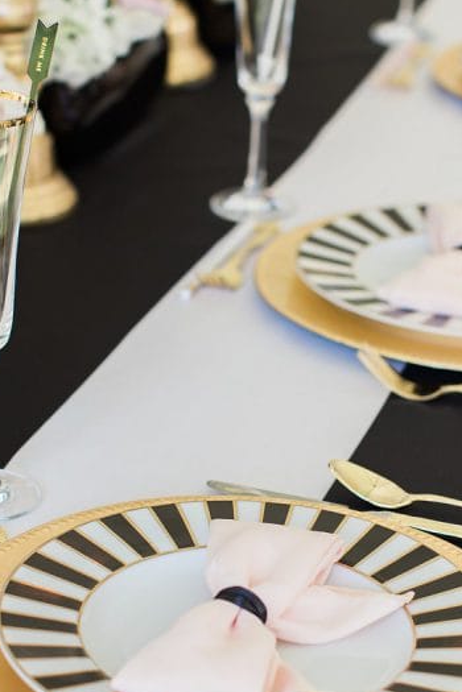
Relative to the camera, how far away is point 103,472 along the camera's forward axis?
110 cm

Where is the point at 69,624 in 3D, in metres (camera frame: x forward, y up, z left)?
(0.85, -0.14, 0.08)

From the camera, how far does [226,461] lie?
112 centimetres

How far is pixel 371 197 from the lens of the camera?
162 cm

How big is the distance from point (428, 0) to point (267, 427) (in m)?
1.27

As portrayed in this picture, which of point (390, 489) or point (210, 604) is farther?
point (390, 489)

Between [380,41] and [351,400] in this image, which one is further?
[380,41]

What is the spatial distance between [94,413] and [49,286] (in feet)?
0.80

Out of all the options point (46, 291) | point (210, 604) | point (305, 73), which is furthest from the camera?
point (305, 73)

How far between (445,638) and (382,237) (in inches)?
24.1

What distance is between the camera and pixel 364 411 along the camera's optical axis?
1.19 meters

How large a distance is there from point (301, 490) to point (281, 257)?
37cm

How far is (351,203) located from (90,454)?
56cm

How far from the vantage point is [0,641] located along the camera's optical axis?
0.82 meters

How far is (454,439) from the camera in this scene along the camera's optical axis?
3.78ft

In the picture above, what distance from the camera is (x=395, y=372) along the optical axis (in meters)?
1.24

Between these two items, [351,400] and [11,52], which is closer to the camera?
[351,400]

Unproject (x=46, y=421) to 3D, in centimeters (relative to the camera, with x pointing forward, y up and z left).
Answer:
(117, -5, 13)

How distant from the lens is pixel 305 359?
1.28 m

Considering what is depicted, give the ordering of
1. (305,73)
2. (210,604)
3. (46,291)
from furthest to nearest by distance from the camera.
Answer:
(305,73) → (46,291) → (210,604)

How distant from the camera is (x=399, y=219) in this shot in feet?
4.74

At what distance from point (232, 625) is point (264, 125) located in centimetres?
104

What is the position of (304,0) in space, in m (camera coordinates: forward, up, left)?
(2.28, 0.47, -0.10)
